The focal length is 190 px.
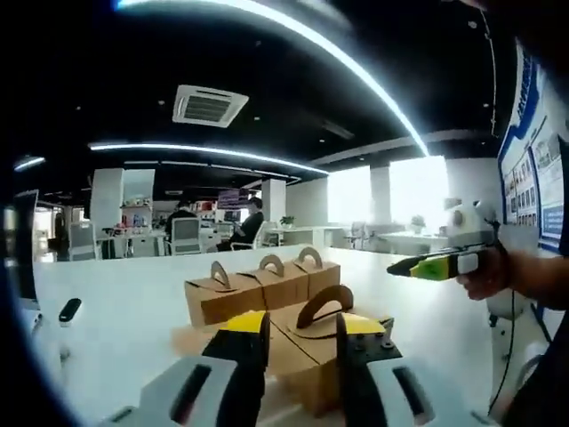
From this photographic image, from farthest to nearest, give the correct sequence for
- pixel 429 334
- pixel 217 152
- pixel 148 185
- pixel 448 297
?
pixel 217 152 → pixel 148 185 → pixel 448 297 → pixel 429 334

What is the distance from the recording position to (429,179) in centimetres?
344.7

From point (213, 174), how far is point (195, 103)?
143.52 inches

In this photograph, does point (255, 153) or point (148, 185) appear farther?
point (255, 153)

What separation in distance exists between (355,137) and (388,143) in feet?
2.387

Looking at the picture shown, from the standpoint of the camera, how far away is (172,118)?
207.7cm

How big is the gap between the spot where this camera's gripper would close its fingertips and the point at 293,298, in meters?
0.190

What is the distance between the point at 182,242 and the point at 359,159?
14.305 ft

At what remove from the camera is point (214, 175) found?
5162 mm

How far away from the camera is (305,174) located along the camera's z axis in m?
5.562

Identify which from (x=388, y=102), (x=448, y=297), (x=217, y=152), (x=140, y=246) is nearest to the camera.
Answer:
(x=448, y=297)

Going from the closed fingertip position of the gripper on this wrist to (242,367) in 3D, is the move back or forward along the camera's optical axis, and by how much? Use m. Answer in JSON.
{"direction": "back", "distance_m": 0.071}

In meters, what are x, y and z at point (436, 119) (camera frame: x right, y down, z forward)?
(2.333, -1.872, 2.146)

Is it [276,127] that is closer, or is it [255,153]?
[276,127]

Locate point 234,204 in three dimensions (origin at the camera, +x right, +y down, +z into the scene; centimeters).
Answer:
(-115.2, -44.9, 317.7)

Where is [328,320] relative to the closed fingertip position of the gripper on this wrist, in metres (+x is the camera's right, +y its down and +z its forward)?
(0.029, 0.033, 0.032)

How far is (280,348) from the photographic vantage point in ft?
0.408

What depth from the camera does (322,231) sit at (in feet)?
14.880

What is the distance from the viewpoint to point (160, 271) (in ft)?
1.786

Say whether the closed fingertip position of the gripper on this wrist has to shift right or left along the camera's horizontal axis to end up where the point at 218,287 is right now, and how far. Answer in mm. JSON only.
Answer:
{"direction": "left", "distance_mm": 111}

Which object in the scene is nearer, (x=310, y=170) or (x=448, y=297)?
(x=448, y=297)

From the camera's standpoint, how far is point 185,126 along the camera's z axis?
243.5 cm

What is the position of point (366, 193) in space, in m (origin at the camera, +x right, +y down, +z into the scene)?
(1.749, -0.932, 4.591)

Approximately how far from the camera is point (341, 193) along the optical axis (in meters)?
5.068

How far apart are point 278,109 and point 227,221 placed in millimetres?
2130

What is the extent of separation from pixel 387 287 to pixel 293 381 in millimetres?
427

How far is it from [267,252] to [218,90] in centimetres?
193.9
